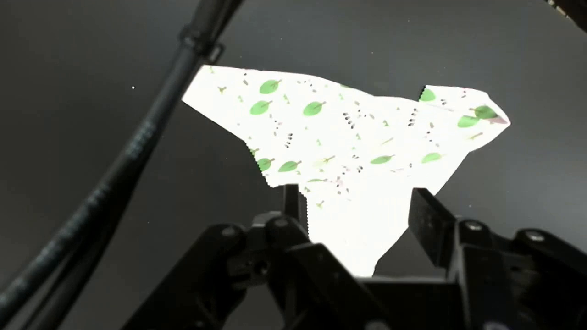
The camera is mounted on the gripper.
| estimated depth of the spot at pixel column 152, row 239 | 13.8 in. |
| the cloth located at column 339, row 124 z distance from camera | 12.8 in. |
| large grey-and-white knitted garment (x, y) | Large grey-and-white knitted garment not found. |
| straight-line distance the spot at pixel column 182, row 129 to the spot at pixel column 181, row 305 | 10.8 in. |
